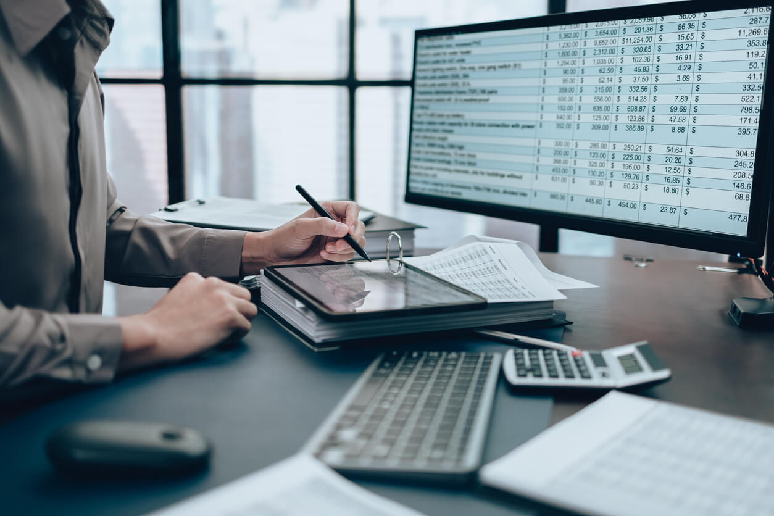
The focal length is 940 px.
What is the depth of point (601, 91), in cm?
105.0
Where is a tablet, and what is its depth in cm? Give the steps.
Pixel: (371, 290)
Endpoints: (264, 274), (485, 299)
Apparent size = sqrt((485 - 264)**2 + (299 - 274)**2) = 222 px
Real size ~ 21.8 cm
Depth = focal length * real size / apparent size = 940 * 21.8 / 222 = 92.3 cm
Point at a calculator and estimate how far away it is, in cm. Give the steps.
Pixel: (584, 368)
Endpoints: (502, 368), (669, 370)
Apparent size = sqrt((669 - 502)**2 + (370 - 368)**2) = 167 px
Real size ~ 14.3 cm
Depth = focal length * real size / apparent size = 940 * 14.3 / 167 = 80.5 cm
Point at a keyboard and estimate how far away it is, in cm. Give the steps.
Pixel: (413, 418)
Endpoints: (312, 453), (496, 385)
Apparent size = sqrt((496 - 312)**2 + (453 - 385)**2) = 196 px
Real size ~ 14.8 cm
Depth = focal length * real size / apparent size = 940 * 14.8 / 196 = 71.0 cm
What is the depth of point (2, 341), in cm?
73.2
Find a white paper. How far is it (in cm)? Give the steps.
Pixel: (237, 213)
Endpoints: (155, 213), (373, 214)
Apparent size = sqrt((373 - 155)**2 + (214 - 213)**2) = 218 px
Real size ~ 30.6 cm
Depth = focal length * real size / apparent size = 940 * 30.6 / 218 = 131.9 cm
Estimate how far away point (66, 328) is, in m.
0.768
